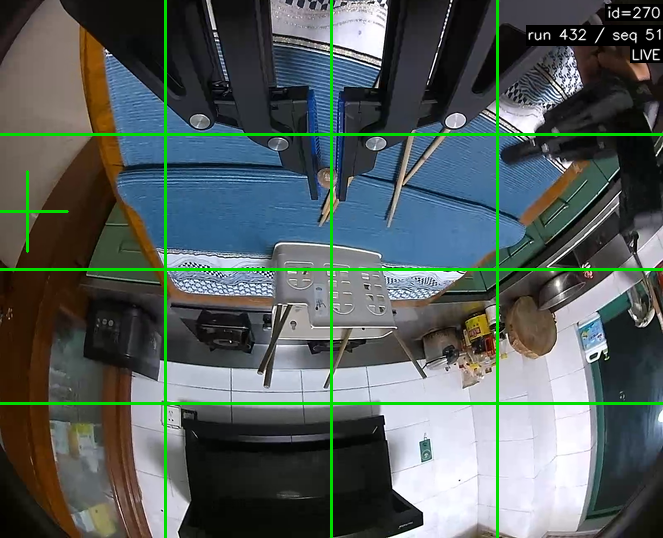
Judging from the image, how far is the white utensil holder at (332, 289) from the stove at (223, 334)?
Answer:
64.0 cm
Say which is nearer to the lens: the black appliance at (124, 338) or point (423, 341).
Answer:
The black appliance at (124, 338)
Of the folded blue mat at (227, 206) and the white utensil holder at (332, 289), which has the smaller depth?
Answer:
The folded blue mat
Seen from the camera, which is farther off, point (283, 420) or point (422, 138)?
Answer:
Point (283, 420)
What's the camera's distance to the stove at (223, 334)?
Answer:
83.0 cm
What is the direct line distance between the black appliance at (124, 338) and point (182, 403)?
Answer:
50.3 cm
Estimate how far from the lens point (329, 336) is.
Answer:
40.2 cm
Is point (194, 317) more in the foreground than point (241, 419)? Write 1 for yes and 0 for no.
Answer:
1
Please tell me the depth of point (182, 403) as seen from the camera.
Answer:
85.7 cm
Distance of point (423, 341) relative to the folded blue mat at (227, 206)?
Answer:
120.7 cm
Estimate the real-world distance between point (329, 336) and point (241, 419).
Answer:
86.7 cm
